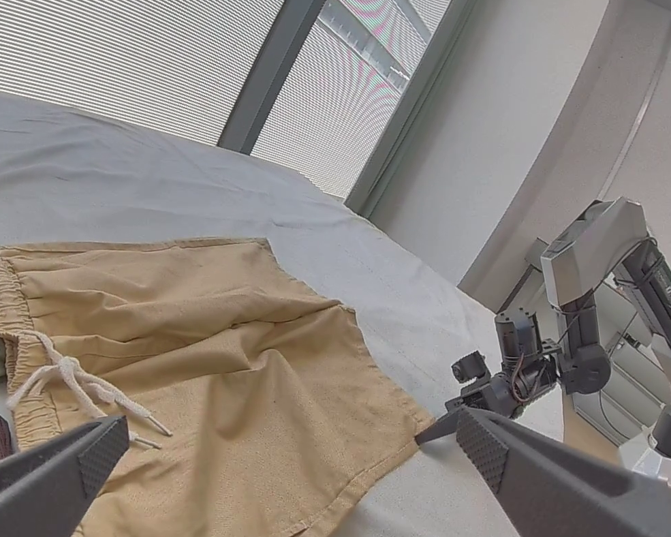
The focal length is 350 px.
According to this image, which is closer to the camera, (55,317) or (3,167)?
(55,317)

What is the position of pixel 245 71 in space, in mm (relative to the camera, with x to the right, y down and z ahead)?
(-381, -869, 1381)

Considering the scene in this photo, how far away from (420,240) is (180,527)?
220.5 cm

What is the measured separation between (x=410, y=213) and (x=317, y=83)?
1.035 m

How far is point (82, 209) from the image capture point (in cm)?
42.1

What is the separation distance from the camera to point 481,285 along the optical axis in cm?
262.3

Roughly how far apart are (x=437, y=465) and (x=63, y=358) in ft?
1.312

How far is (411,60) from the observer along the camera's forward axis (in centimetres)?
203.3

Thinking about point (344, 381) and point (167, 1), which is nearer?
point (344, 381)

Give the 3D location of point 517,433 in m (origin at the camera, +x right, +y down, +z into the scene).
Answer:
(0.045, 0.040, 0.078)

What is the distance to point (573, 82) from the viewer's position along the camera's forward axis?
1.752 m

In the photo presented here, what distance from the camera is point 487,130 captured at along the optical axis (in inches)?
79.15

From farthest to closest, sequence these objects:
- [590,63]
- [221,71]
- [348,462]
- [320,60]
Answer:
[590,63]
[320,60]
[221,71]
[348,462]

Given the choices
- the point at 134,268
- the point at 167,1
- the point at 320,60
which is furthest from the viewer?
the point at 320,60

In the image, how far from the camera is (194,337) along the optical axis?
0.984 ft

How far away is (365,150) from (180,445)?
2200 mm

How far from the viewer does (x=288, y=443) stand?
11.53 inches

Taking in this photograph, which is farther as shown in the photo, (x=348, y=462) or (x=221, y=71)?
(x=221, y=71)

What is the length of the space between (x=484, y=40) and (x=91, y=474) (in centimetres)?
259.6

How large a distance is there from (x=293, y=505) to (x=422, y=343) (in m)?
0.461

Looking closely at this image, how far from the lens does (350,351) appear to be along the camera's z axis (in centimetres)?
50.6

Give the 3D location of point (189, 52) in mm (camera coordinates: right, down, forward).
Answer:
(-542, -828, 1128)

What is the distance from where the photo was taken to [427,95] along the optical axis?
2.082 metres
